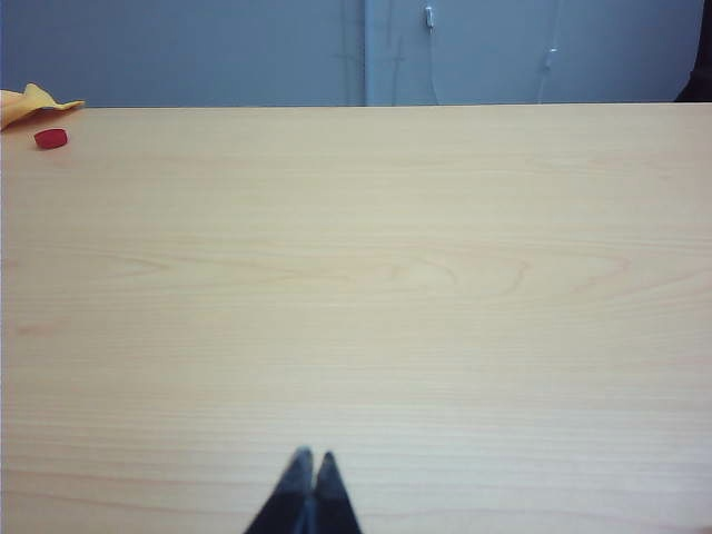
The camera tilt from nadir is 55°.
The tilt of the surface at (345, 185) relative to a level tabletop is 0°.
